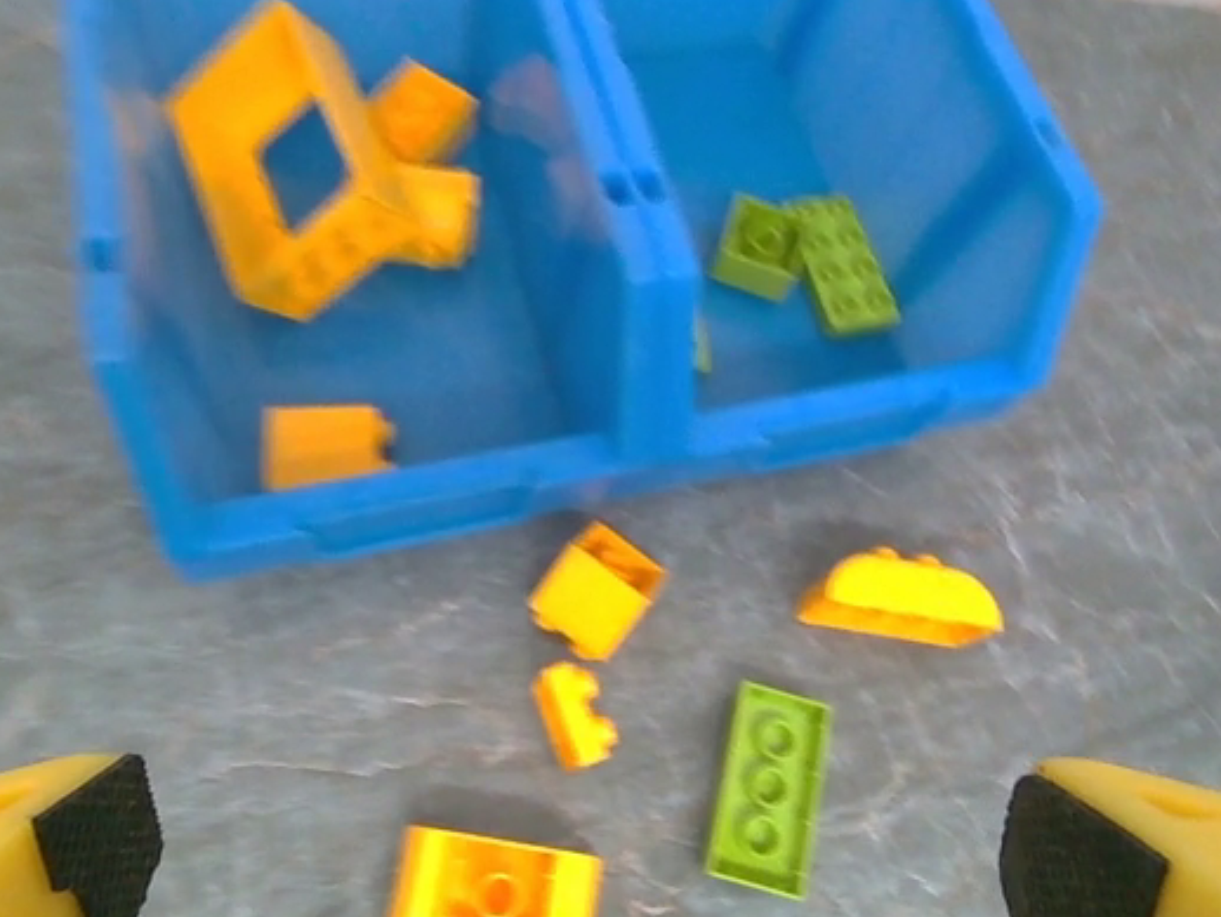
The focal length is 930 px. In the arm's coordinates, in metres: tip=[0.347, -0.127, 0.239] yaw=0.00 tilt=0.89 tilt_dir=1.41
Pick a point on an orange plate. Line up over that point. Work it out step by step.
Orange plate: pixel (491, 896)
Going straight down, the gripper lands at: (460, 846)
Offset right in the image: about 0.010 m
Offset up in the image: about -0.014 m
Image right, in the arm's axes = (cos(yaw), sin(yaw)) = (cos(0.00), sin(0.00)) = (1.000, 0.000)
Image up, in the arm's axes = (-sin(yaw), cos(yaw)) = (0.000, 1.000)
Move = offset right * image right + offset up * image up = 0.010 * (1.000, 0.000) + (-0.014) * (0.000, 1.000) = (0.010, -0.014) m
New position = tip + move = (0.347, -0.127) + (0.010, -0.014) = (0.357, -0.141) m
Distance to move = sqrt(0.010^2 + (-0.014)^2) = 0.017 m
Lined up already (within 0.02 m)? 0.017 < 0.02, so yes
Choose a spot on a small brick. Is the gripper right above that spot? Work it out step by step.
Small brick: pixel (326, 449)
Going straight down, the gripper lands at: (460, 846)
Offset right in the image: about -0.052 m
Offset up in the image: about 0.129 m
Image right, in the arm's axes = (cos(yaw), sin(yaw)) = (cos(0.00), sin(0.00)) = (1.000, 0.000)
Image up, in the arm's axes = (-sin(yaw), cos(yaw)) = (0.000, 1.000)
Move = offset right * image right + offset up * image up = -0.052 * (1.000, 0.000) + 0.129 * (0.000, 1.000) = (-0.052, 0.129) m
New position = tip + move = (0.347, -0.127) + (-0.052, 0.129) = (0.295, 0.002) m
Distance to move = sqrt((-0.052)^2 + 0.129^2) = 0.139 m
Lined up (within 0.02 m)? 0.139 >= 0.02, so no
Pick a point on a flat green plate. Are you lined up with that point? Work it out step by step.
Flat green plate: pixel (769, 786)
Going straight down, the gripper lands at: (460, 846)
Offset right in the image: about 0.104 m
Offset up in the image: about 0.019 m
Image right, in the arm's axes = (cos(yaw), sin(yaw)) = (cos(0.00), sin(0.00)) = (1.000, 0.000)
Image up, in the arm's axes = (-sin(yaw), cos(yaw)) = (0.000, 1.000)
Move = offset right * image right + offset up * image up = 0.104 * (1.000, 0.000) + 0.019 * (0.000, 1.000) = (0.104, 0.019) m
New position = tip + move = (0.347, -0.127) + (0.104, 0.019) = (0.451, -0.108) m
Distance to move = sqrt(0.104^2 + 0.019^2) = 0.106 m
Lined up (within 0.02 m)? 0.106 >= 0.02, so no
